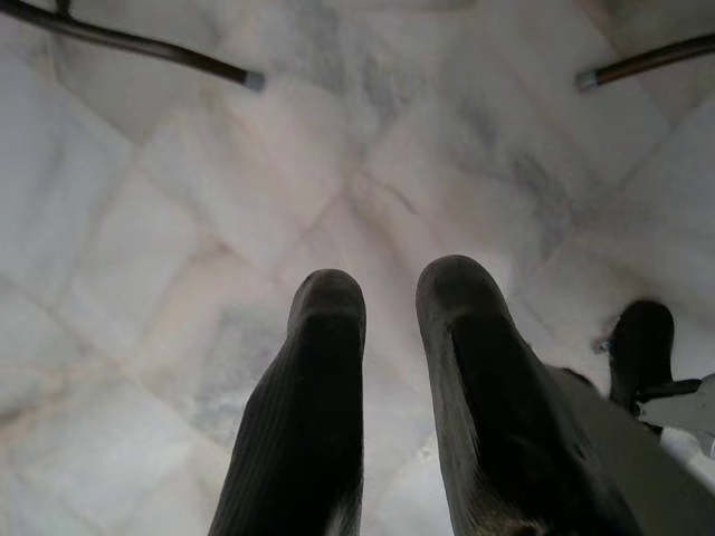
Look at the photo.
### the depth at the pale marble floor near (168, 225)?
672 mm

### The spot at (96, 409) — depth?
702 mm

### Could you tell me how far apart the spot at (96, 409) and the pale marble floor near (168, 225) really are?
308 mm

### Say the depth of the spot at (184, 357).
680 mm

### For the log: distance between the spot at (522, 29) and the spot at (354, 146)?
273 mm

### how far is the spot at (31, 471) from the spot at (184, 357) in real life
321 mm

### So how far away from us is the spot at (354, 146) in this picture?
638 mm

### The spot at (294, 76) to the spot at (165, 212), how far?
271 mm

